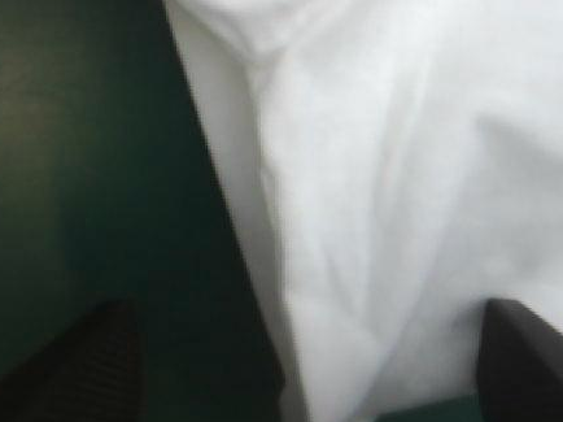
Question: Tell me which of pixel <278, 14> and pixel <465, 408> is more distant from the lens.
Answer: pixel <465, 408>

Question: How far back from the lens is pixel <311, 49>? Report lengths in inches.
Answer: 3.9 inches

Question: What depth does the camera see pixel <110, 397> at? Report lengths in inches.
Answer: 4.2 inches

